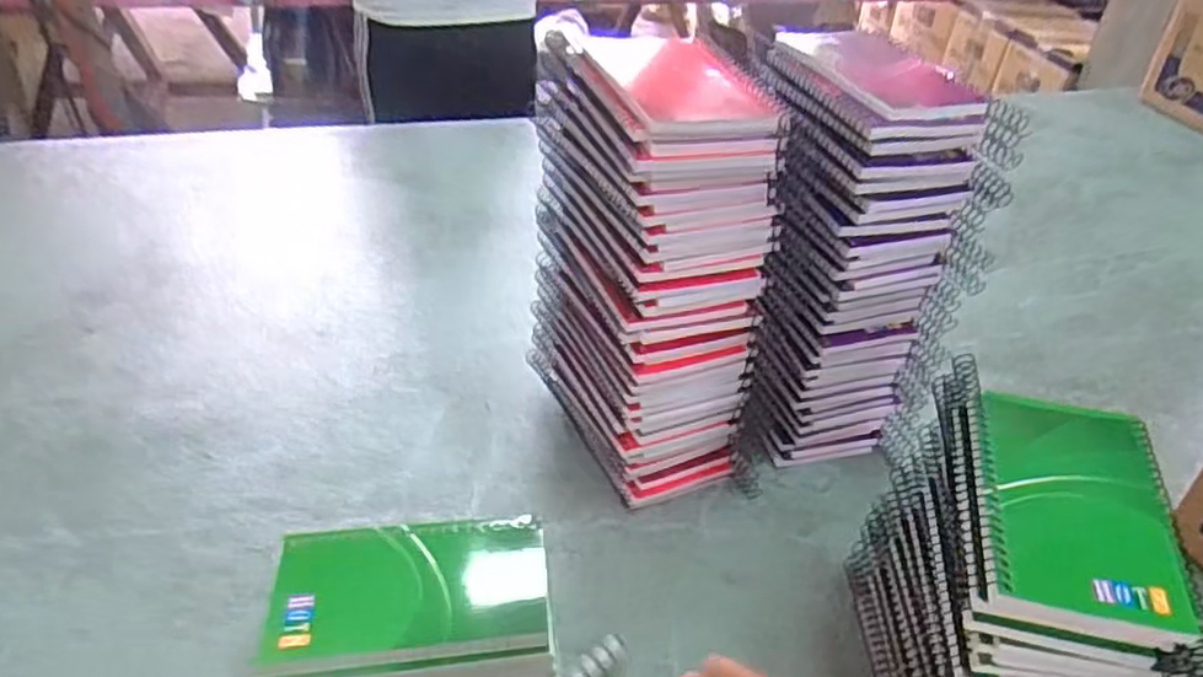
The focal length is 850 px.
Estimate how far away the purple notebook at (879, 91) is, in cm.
53.0
